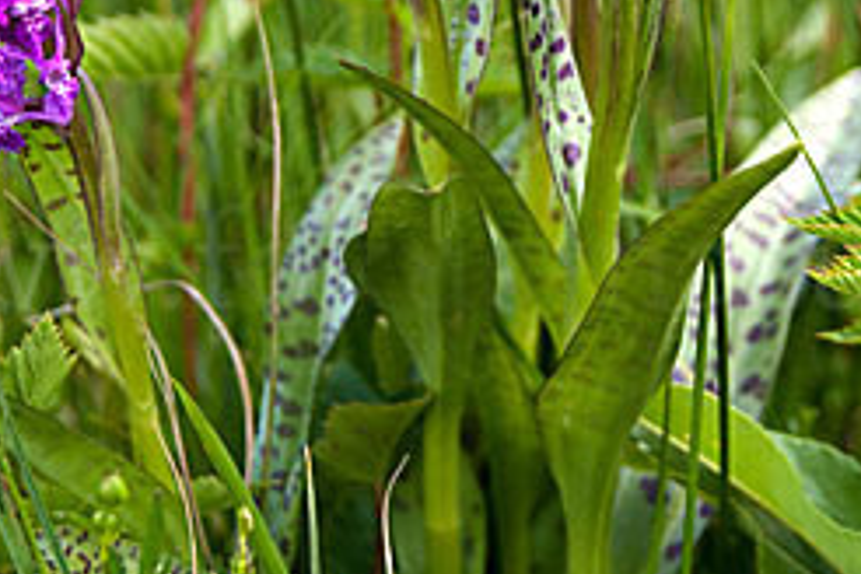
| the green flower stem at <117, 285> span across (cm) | 0.6 |
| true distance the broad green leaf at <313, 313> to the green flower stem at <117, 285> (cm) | 6.6 |
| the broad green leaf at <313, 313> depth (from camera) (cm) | 49.5 |
